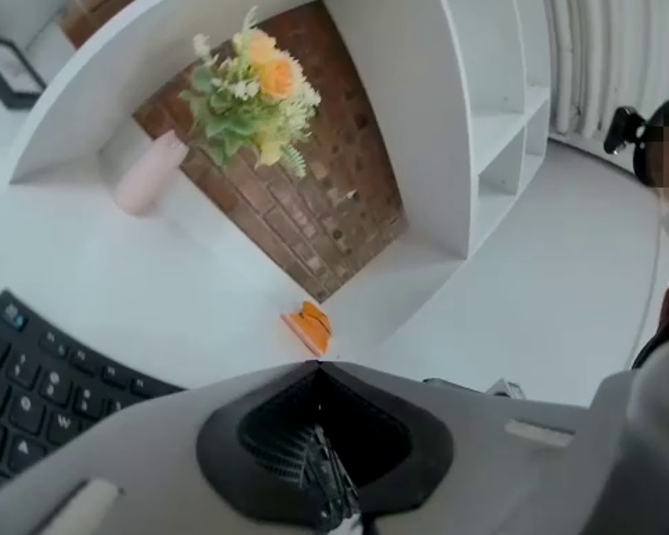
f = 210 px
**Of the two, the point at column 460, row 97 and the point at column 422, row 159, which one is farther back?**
point at column 422, row 159

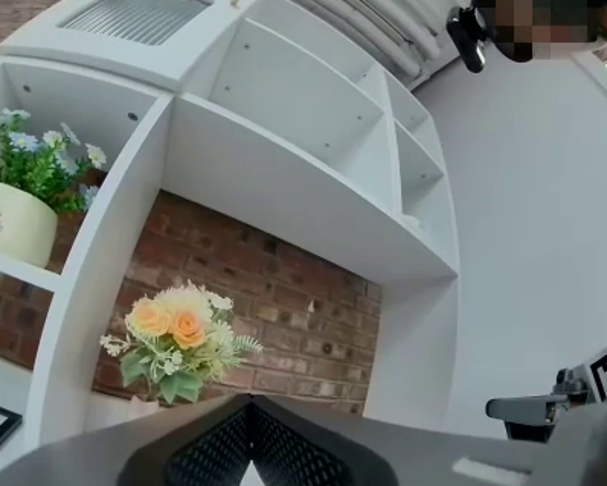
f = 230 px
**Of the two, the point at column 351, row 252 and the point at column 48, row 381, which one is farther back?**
point at column 351, row 252

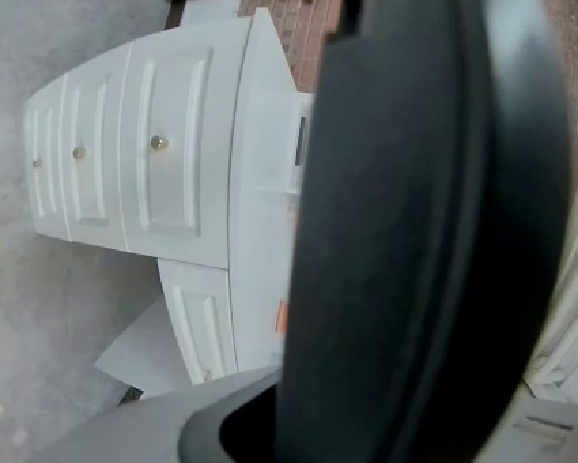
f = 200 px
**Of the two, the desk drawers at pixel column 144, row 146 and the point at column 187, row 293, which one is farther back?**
point at column 187, row 293

